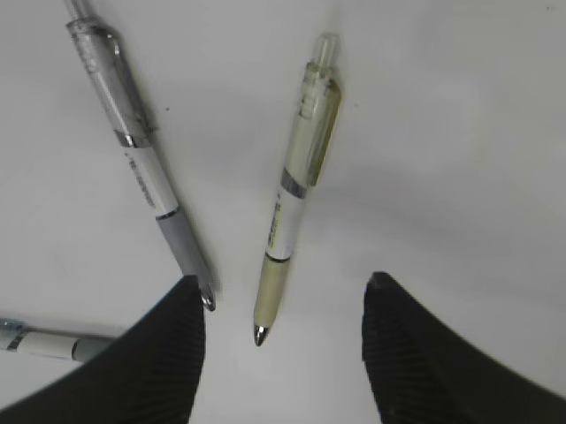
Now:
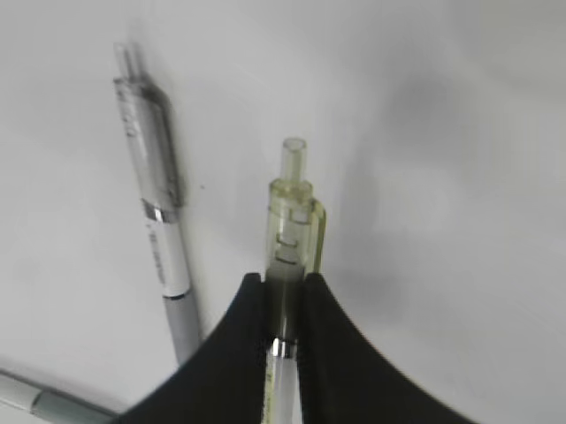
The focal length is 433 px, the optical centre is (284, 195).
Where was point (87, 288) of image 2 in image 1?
[93, 228]
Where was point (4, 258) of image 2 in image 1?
[17, 217]
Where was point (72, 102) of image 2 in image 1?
[38, 56]
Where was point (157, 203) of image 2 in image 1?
[128, 130]
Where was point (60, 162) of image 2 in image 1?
[41, 115]
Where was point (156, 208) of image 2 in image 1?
[128, 135]
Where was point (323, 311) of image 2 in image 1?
on the gripper
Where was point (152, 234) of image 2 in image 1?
[131, 161]
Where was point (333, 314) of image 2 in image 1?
on the gripper
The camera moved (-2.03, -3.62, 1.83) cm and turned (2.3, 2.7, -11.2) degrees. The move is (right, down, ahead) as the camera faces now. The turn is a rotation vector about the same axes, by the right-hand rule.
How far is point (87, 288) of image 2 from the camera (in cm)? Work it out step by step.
Match in image 1: (93, 228)
Lens distortion: small
Corrected for the turn = (93, 228) rotated by (-2.3, -2.7, 11.2) degrees = (63, 206)
Parallax in y = 206 - 288 = -82 px
Pixels from centre = 206 - 195 = 11 px
Depth = (focal length × move down - pixels from centre × move ahead) / parallax = (433 × (-3.62) - 11 × 1.83) / (-82) = (-1567.46 - 20.13) / (-82) = -1587.59 / (-82) = 19.4 cm
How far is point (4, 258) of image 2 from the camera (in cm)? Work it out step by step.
Match in image 1: (17, 217)
Lens distortion: small
Corrected for the turn = (17, 217) rotated by (-2.3, -2.7, 11.2) degrees = (-13, 179)
Parallax in y = 179 - 258 = -79 px
Pixels from centre = 179 - 195 = -16 px
Depth = (focal length × move down - pixels from centre × move ahead) / parallax = (433 × (-3.62) - (-16) × 1.83) / (-79) = (-1567.46 - (-29.28)) / (-79) = -1538.18 / (-79) = 19.5 cm
